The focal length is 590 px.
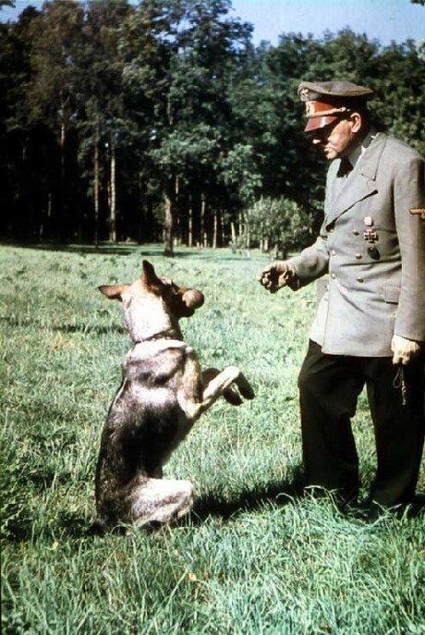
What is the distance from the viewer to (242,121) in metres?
31.5

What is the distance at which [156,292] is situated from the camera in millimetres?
3176

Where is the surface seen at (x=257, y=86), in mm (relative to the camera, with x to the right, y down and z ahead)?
(2542, -13104, 33375)

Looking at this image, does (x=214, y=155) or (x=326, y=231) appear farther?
(x=214, y=155)

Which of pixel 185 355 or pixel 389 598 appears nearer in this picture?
pixel 389 598

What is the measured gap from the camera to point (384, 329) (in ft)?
10.2

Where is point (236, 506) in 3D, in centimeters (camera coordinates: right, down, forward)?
(14, 109, 339)

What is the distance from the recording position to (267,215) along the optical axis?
89.7 ft

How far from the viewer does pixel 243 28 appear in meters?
7.68

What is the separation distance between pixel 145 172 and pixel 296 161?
10.1 metres

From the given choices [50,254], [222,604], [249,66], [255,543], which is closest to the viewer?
[222,604]

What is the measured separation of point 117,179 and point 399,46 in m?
24.7

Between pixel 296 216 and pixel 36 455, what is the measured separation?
2460 centimetres

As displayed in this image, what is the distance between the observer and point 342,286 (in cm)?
332

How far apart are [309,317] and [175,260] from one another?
16.6 metres

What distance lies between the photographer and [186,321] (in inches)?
323

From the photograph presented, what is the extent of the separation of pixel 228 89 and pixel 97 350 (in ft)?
80.3

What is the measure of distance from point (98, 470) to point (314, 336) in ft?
4.66

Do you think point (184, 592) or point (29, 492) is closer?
point (184, 592)

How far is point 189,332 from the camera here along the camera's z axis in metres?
7.40

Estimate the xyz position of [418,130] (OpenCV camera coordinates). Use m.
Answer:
(6.45, -5.85, 18.45)

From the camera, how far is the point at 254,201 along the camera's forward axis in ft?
99.9

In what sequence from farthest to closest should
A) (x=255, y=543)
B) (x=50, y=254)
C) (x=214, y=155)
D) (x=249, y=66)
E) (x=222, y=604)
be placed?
(x=214, y=155)
(x=50, y=254)
(x=249, y=66)
(x=255, y=543)
(x=222, y=604)
